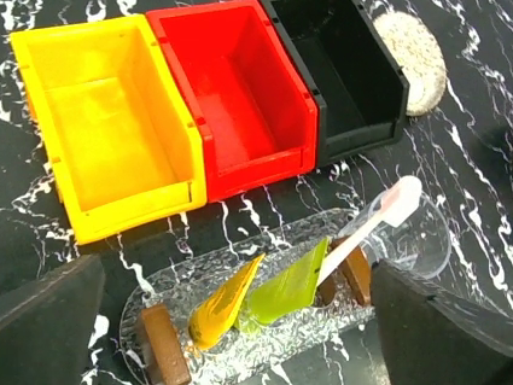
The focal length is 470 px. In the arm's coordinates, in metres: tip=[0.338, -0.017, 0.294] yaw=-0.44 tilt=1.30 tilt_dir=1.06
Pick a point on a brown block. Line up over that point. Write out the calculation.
Brown block: pixel (167, 368)
Where the gripper would land: (162, 351)
Gap right in the image ≈ 0.005 m
Gap up in the image ≈ -0.012 m
Image right, in the arm's axes = (cos(yaw), sin(yaw)) = (cos(-0.44), sin(-0.44)) = (0.905, -0.426)
Image up, in the arm's axes = (-sin(yaw), cos(yaw)) = (0.426, 0.905)
Move = gap right × image right + gap up × image up = 0.005 × (0.905, -0.426) + (-0.012) × (0.426, 0.905) = (-0.001, -0.013) m
Goal = tip + move = (0.338, -0.017) + (-0.001, -0.013) = (0.337, -0.030) m
Distance to move = √((-0.001)² + (-0.013)²) = 0.013 m
Already lined up (within 0.02 m)? 0.013 < 0.02, so yes
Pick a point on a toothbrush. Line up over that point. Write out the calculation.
Toothbrush: pixel (400, 203)
Where the gripper would land: (162, 351)
Gap right in the image ≈ 0.132 m
Gap up in the image ≈ 0.083 m
Image right, in the arm's axes = (cos(yaw), sin(yaw)) = (cos(-0.44), sin(-0.44)) = (0.905, -0.426)
Image up, in the arm's axes = (-sin(yaw), cos(yaw)) = (0.426, 0.905)
Move = gap right × image right + gap up × image up = 0.132 × (0.905, -0.426) + 0.083 × (0.426, 0.905) = (0.155, 0.019) m
Goal = tip + move = (0.338, -0.017) + (0.155, 0.019) = (0.493, 0.002) m
Distance to move = √(0.155² + 0.019²) = 0.156 m
Already lined up (within 0.02 m)? 0.156 ≥ 0.02, so no
